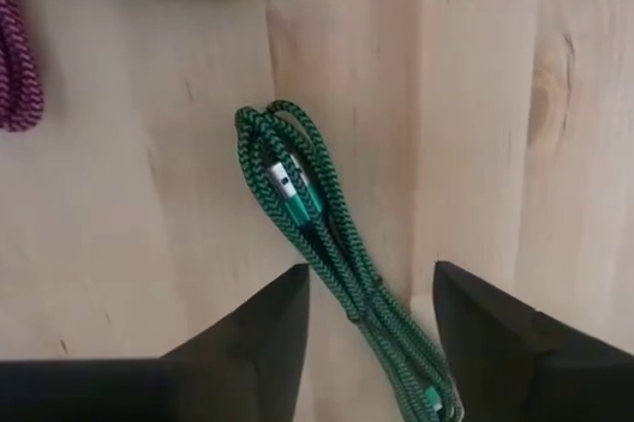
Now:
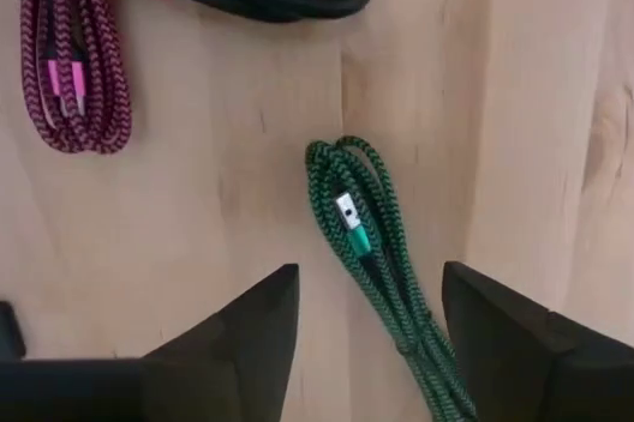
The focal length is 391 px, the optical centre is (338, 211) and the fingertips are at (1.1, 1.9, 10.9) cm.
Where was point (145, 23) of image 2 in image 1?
out of view
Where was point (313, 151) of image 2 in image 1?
[241, 118]
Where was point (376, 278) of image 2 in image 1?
[318, 247]
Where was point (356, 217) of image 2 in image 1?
[291, 185]
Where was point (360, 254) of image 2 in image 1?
[300, 223]
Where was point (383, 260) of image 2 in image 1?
[322, 227]
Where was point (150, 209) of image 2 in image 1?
[77, 188]
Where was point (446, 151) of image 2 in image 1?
[384, 113]
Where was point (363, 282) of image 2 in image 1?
[305, 251]
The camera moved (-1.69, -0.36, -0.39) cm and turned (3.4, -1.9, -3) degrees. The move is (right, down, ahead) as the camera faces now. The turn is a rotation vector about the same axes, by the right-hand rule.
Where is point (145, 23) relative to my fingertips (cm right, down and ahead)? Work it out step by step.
Same point in image 1: out of view, so can't triangulate
Depth ≈ 12.6 cm
Right of the camera ≈ -6.3 cm
Down from the camera ≈ -6.2 cm
Offset = (right, down, depth) - fingertips = (-6.3, -6.2, 12.6) - (1.1, 1.9, 10.9) = (-7.4, -8.1, 1.7) cm
Between the fingers? no
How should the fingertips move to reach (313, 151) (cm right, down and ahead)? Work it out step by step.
Same point in image 1: (241, 118)
Lens distortion: small
With the camera's turn undone = (241, 118) rotated by (-3.4, 1.9, 3) degrees = (260, 138)
Parallax in x = 260 - 313 = -53 px
Pixels from centre = 260 - 338 = -78 px
Depth = (focal length * move right - pixels from centre * move ahead) / parallax = (391 * (-1.69) - (-78) * (-0.39)) / (-53) = (-660.79 - 30.42) / (-53) = -691.21 / (-53) = 13.0 cm
Right of the camera = (x - centre x) * depth / focal length = (313 - 338) * 13.0 / 391 = -0.8 cm
Down from the camera = (y - centre y) * depth / focal length = (151 - 211) * 13.0 / 391 = -2.0 cm
Offset = (right, down, depth) - fingertips = (-0.8, -2.0, 13.0) - (1.1, 1.9, 10.9) = (-1.9, -3.9, 2.1) cm
Between the fingers? no
